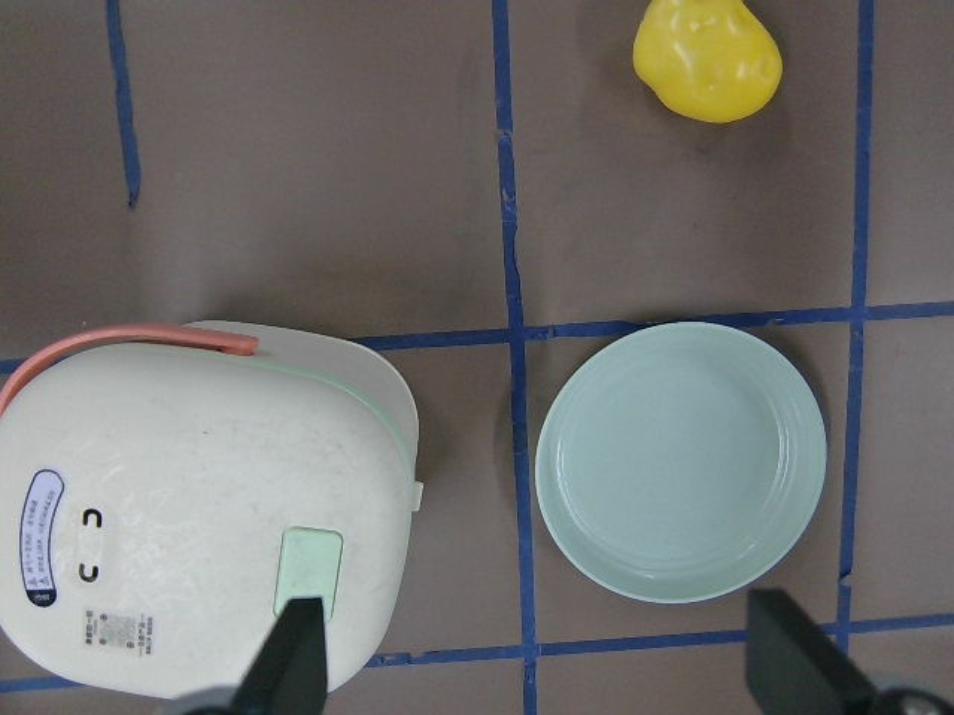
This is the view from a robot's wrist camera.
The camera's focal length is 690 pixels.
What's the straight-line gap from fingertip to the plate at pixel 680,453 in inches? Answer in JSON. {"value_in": 14}
